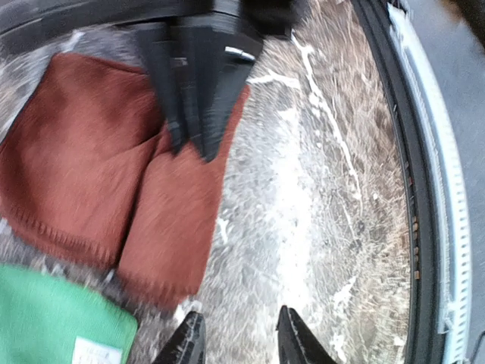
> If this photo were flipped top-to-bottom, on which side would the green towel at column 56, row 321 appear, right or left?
left
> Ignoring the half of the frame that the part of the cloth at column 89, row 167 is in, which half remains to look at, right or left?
right
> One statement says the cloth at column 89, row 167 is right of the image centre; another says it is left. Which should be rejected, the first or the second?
the first
